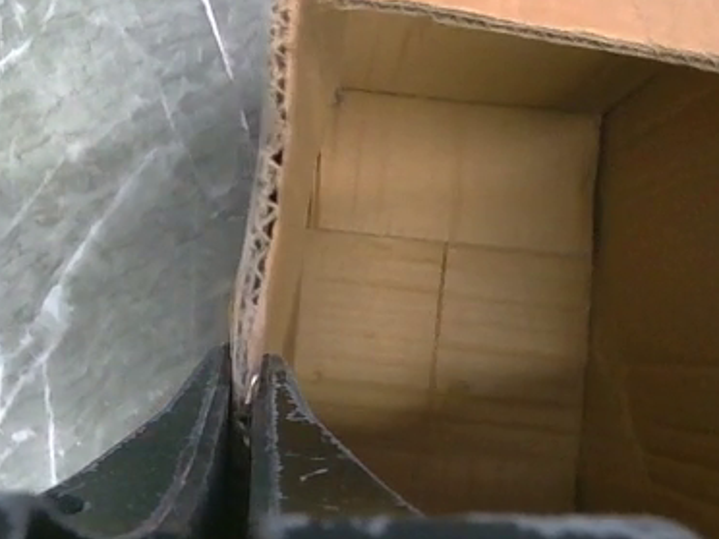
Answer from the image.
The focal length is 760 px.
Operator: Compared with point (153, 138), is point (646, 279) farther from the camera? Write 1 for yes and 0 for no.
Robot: 0
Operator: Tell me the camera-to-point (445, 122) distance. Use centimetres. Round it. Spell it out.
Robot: thirty-one centimetres
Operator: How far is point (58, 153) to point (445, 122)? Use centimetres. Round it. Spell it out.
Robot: sixteen centimetres
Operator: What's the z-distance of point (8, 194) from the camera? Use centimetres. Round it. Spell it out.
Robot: thirty centimetres
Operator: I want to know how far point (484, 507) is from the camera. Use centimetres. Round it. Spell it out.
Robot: thirty-one centimetres
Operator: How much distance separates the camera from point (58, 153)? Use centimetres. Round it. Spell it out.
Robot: thirty-one centimetres
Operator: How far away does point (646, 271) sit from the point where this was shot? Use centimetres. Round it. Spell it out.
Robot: twenty-eight centimetres
